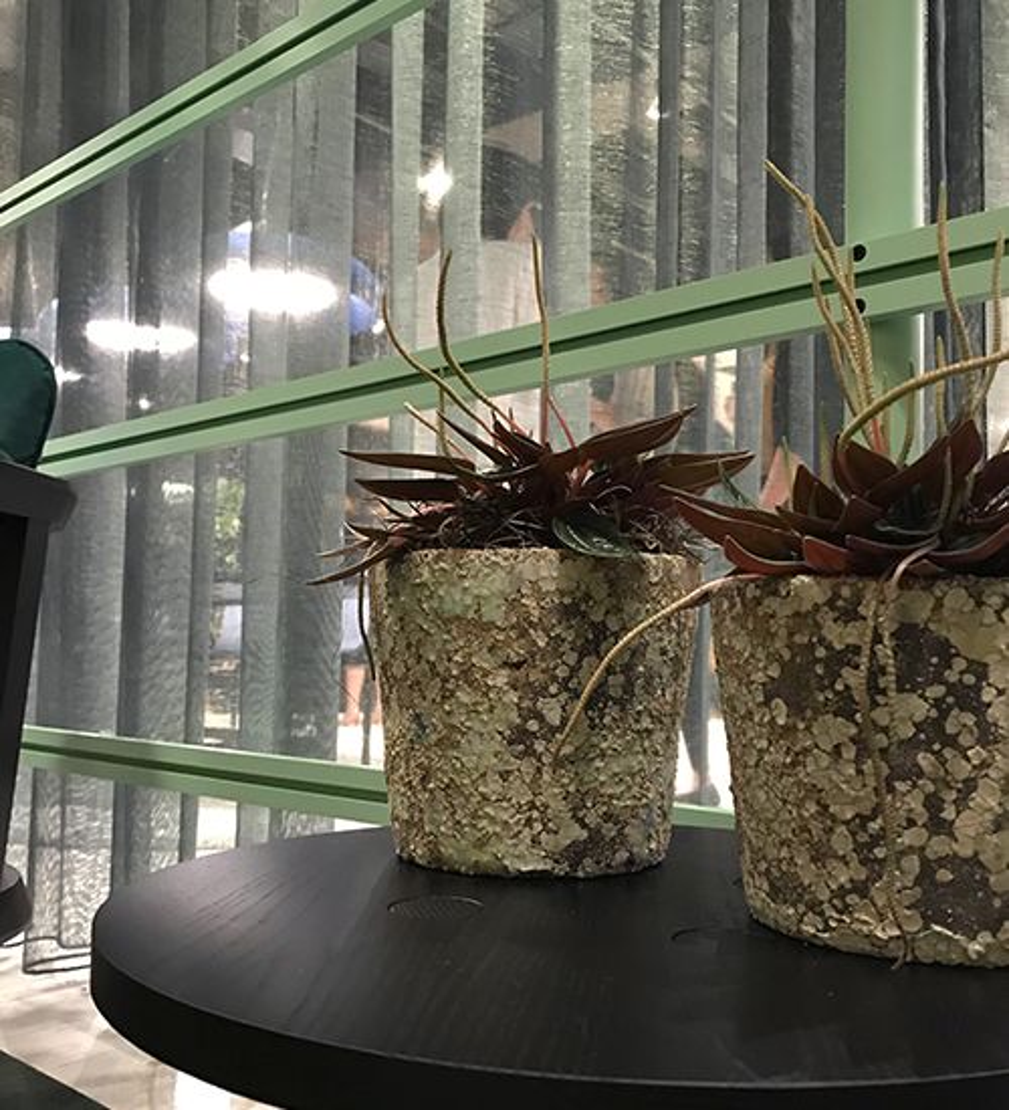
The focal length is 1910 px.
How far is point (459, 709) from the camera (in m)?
0.94
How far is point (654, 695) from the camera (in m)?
0.95
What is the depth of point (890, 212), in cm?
114.1
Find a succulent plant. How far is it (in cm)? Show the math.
Location: (529, 479)
Endpoints: (360, 483), (747, 463)
Size in pixels = sqrt((747 - 360)^2 + (483 - 463)^2) = 388 px
Real size ≈ 19.6 cm
Distance from the camera = focal length * real size / size in pixels = 1910 * 19.6 / 388 = 96.5 cm
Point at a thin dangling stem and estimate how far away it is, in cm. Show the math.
Location: (638, 634)
Endpoints: (555, 749), (757, 576)
Size in pixels = sqrt((757 - 555)^2 + (749 - 576)^2) = 266 px
Real size ≈ 11.6 cm
Distance from the camera = focal length * real size / size in pixels = 1910 * 11.6 / 266 = 83.3 cm
